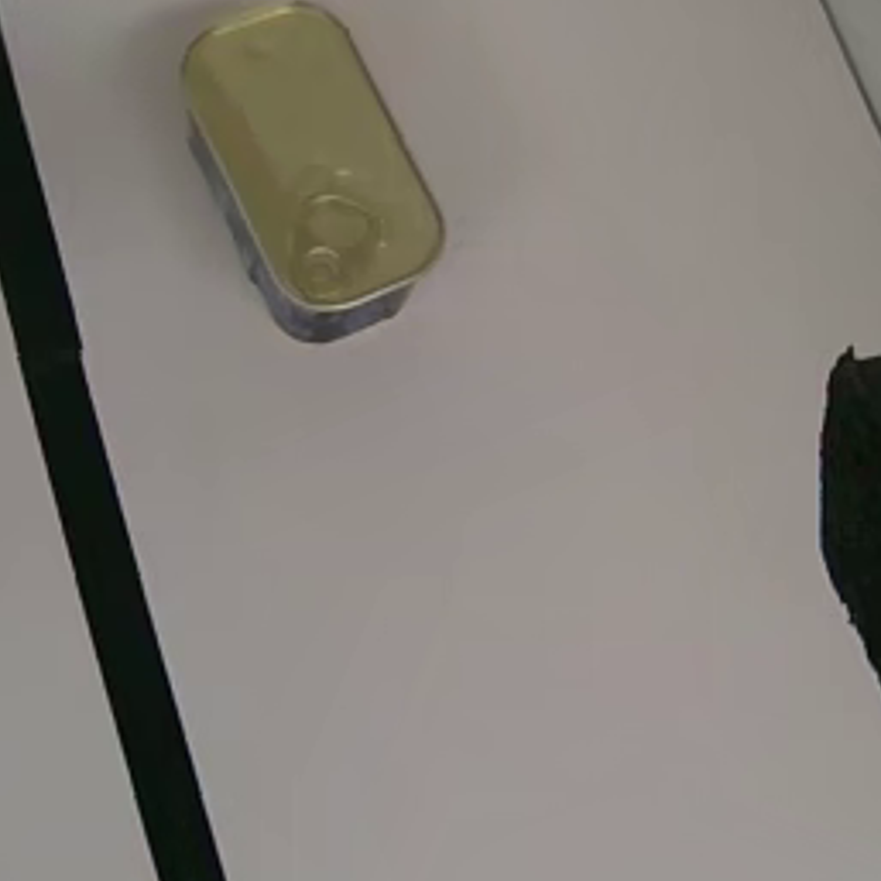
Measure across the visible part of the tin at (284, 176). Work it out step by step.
Physical size ≈ 5.9 cm
Opposite edges: (223, 207), (392, 123)
Size in the image = √((392 - 223)² + (207 - 123)²) = 189 px
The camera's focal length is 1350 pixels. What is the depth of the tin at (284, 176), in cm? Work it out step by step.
Distance = focal length · physical size / size in the image = 1350 · 5.9 / 189 = 42.1 cm
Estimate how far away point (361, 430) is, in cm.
43.6
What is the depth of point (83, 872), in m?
0.38
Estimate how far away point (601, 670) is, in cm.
42.6
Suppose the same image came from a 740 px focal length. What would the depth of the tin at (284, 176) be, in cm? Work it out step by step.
Distance = focal length · physical size / size in the image = 740 · 5.9 / 189 = 23.1 cm
